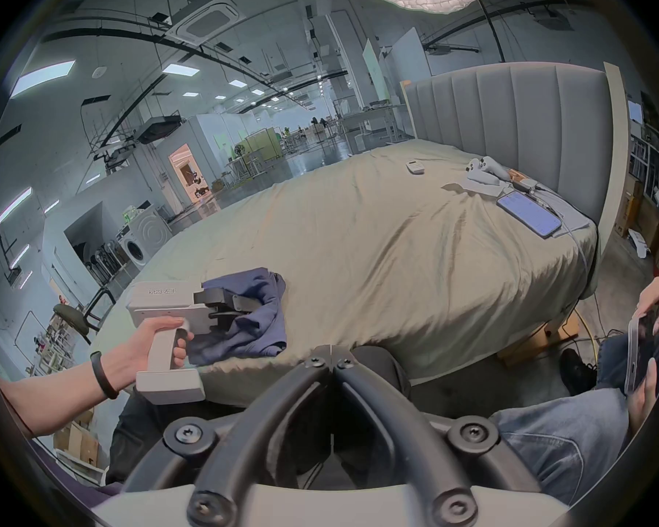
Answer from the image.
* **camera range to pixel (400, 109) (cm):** 310.7
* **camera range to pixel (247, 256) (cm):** 55.5
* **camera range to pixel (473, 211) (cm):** 37.6
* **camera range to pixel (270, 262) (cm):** 48.9
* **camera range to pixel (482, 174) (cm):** 45.1
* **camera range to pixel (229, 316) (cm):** 31.0
